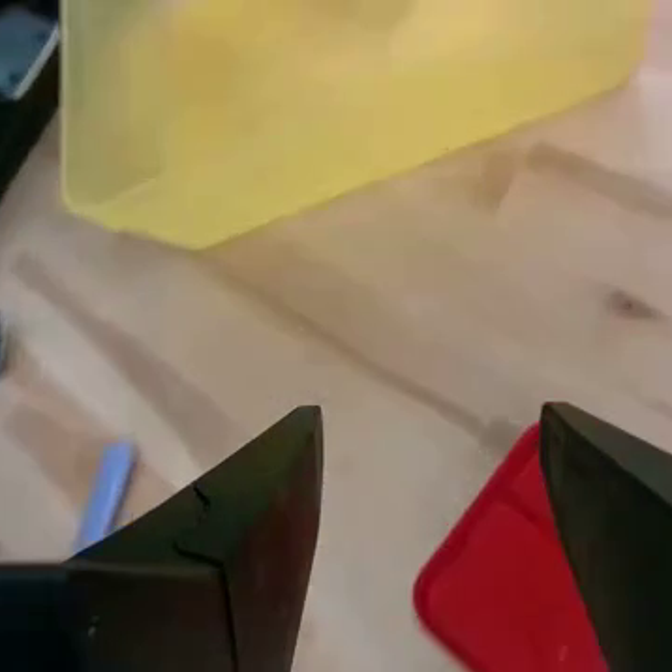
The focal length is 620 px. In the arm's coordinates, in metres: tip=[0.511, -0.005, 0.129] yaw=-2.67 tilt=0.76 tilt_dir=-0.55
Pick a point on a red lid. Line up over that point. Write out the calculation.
Red lid: pixel (511, 565)
Going straight down, the gripper lands at: (520, 457)
Offset right in the image ~ -0.002 m
Offset up in the image ~ -0.026 m
Image right, in the arm's axes = (cos(yaw), sin(yaw)) = (cos(-2.67), sin(-2.67)) = (-0.891, -0.454)
Image up, in the arm's axes = (-sin(yaw), cos(yaw)) = (0.454, -0.891)
Move = offset right * image right + offset up * image up = -0.002 * (-0.891, -0.454) + (-0.026) * (0.454, -0.891) = (-0.010, 0.024) m
Goal = tip + move = (0.511, -0.005) + (-0.010, 0.024) = (0.501, 0.019) m
Distance to move = sqrt((-0.010)**2 + 0.024**2) = 0.026 m
Lined up before the move (within 0.02 m)? 0.026 >= 0.02, so no
